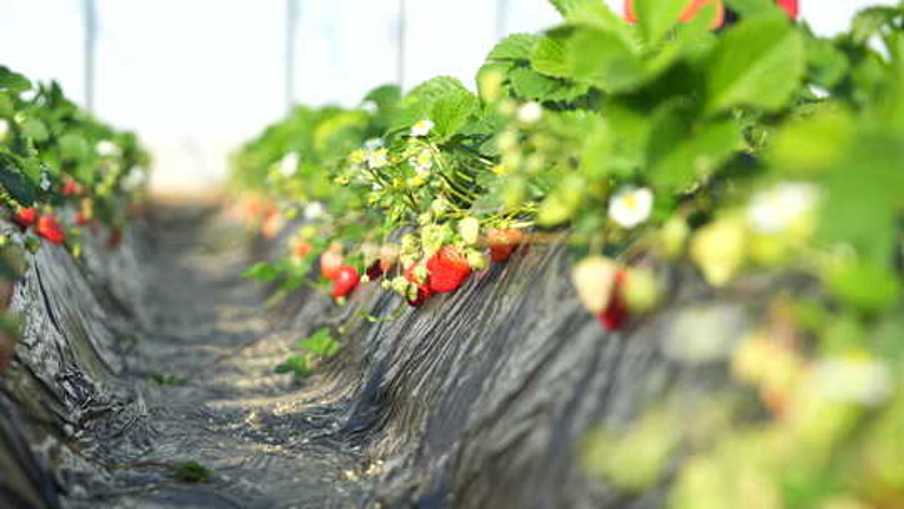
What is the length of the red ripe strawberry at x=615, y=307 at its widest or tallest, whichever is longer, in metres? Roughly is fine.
around 0.03 metres
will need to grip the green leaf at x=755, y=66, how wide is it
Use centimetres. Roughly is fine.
around 6 centimetres
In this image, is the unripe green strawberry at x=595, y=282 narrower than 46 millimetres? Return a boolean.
true
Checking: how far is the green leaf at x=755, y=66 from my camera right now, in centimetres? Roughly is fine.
around 82 centimetres
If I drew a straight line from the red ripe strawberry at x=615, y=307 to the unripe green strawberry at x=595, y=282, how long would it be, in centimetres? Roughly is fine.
around 2 centimetres
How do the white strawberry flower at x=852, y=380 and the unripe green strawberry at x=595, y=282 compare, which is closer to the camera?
the white strawberry flower
